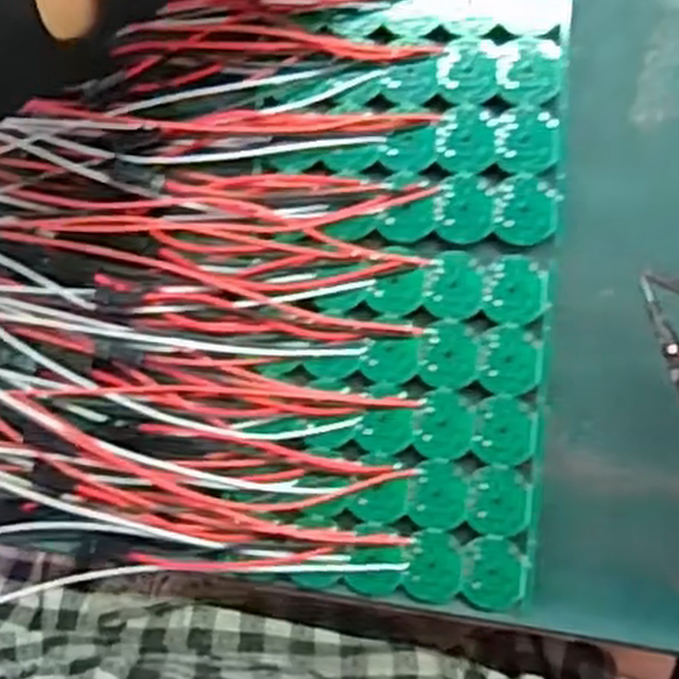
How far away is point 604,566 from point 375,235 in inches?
4.97

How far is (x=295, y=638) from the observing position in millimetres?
362

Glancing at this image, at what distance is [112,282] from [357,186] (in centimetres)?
8.5

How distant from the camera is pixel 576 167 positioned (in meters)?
0.32

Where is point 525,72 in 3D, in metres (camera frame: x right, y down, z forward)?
(0.057, -0.084, 0.306)

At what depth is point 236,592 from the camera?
1.176 feet

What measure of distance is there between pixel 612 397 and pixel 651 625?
7.0 cm

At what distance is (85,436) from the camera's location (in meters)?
0.30

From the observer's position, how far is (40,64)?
24.1 cm

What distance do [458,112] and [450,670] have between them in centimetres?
20.1

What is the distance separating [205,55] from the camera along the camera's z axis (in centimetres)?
30.7

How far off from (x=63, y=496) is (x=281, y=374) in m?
0.08

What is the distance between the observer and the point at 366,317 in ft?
1.02

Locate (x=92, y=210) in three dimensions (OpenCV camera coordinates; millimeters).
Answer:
(-81, -42, 304)

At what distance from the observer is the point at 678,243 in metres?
0.31

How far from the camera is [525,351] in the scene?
0.31 metres

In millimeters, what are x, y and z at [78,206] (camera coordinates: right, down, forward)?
(-85, -43, 304)

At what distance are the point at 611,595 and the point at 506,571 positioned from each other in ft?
0.12
